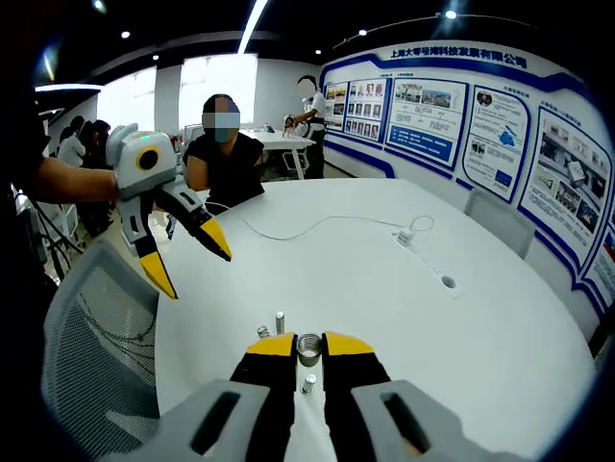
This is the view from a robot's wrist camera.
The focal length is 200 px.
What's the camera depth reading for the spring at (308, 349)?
11.0 cm.

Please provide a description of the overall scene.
A gripper with yellow-tipped fingers holds a small metallic object above a large white surface, while a second, similar gripper is visible on the left. Several small metal pieces and a white cable lie on the surface. People are present in the background, and blue and white display panels line the wall on the right.

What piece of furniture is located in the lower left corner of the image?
A grey mesh-backed chair.

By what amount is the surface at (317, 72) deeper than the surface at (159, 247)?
204.2 cm.

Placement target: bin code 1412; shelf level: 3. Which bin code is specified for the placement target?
The specified bin code is 1412.

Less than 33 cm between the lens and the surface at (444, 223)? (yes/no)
No.

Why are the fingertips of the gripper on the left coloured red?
The fingertips of the gripper on the left are yellow and black, not red.

